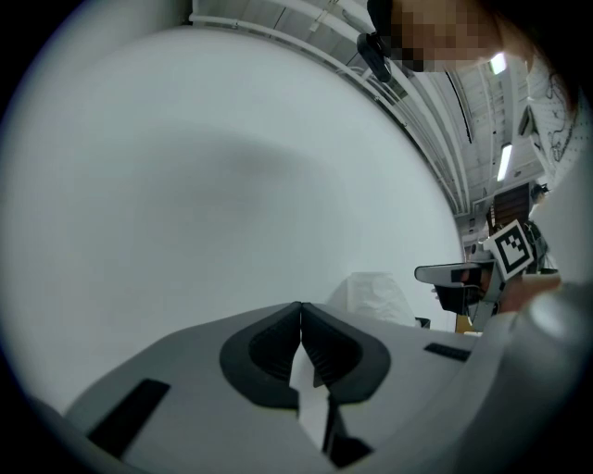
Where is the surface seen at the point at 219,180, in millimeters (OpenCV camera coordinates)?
(-96, -67, 150)

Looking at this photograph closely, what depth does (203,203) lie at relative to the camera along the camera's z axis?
0.450ft

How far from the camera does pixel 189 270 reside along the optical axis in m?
0.118

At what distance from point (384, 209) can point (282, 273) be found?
0.293 m

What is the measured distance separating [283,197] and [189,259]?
0.447ft

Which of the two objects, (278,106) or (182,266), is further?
(278,106)

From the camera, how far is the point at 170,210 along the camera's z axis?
0.388ft

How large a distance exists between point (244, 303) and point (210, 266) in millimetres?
53

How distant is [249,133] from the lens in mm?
184

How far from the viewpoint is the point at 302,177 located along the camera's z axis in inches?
8.30

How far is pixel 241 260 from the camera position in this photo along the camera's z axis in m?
0.145

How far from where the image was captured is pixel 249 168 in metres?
0.172

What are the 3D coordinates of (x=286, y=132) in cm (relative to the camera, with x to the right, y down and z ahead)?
(-2.1, -18.8, 22.1)

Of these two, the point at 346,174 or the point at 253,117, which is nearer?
the point at 253,117

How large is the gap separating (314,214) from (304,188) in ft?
0.142

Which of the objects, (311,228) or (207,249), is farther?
(311,228)

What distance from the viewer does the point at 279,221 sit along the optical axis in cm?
17.6
